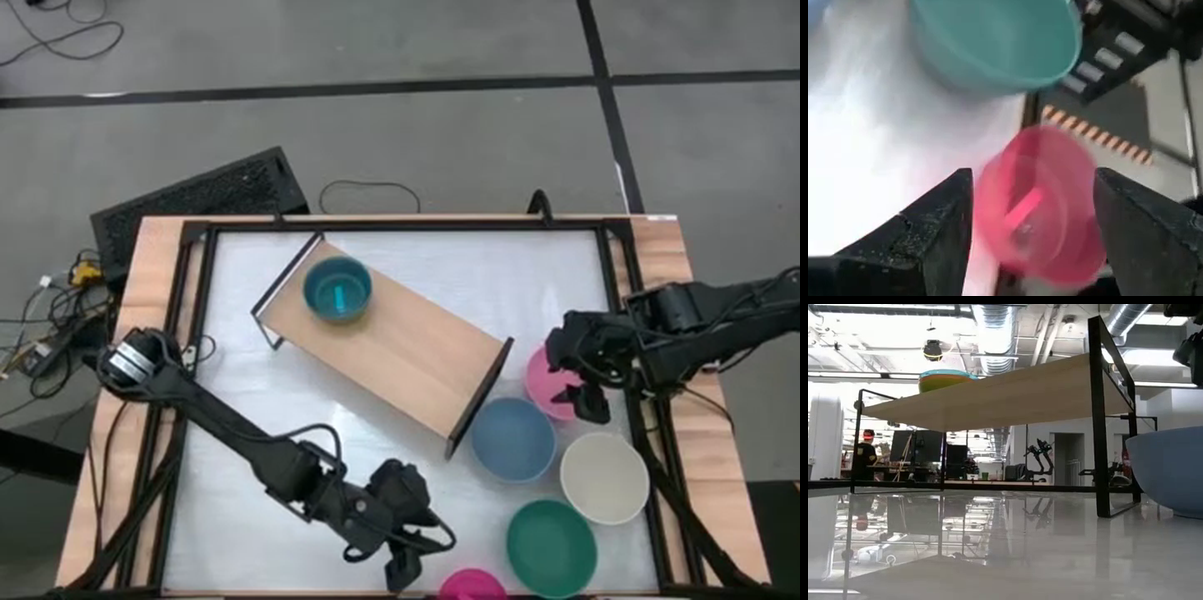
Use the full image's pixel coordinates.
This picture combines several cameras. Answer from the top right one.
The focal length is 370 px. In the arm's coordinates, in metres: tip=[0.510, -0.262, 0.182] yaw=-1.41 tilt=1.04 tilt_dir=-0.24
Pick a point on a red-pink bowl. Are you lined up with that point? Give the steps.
Red-pink bowl: pixel (1039, 215)
Where the gripper would land if lowered straight down: (865, 277)
Error right in the image ≈ 0.133 m
Error up in the image ≈ 0.062 m
Image right, in the arm's axes = (cos(yaw), sin(yaw)) = (cos(-1.41), sin(-1.41)) = (0.160, -0.987)
Image up, in the arm's axes = (-sin(yaw), cos(yaw)) = (0.987, 0.160)
Move = error right × image right + error up × image up = 0.133 × (0.160, -0.987) + 0.062 × (0.987, 0.160) = (0.082, -0.121) m
New position = tip + move = (0.510, -0.262) + (0.082, -0.121) = (0.592, -0.383) m
Length of the move = √(0.082² + (-0.121)²) = 0.146 m
Lined up (within 0.02 m)? 0.146 ≥ 0.02, so no
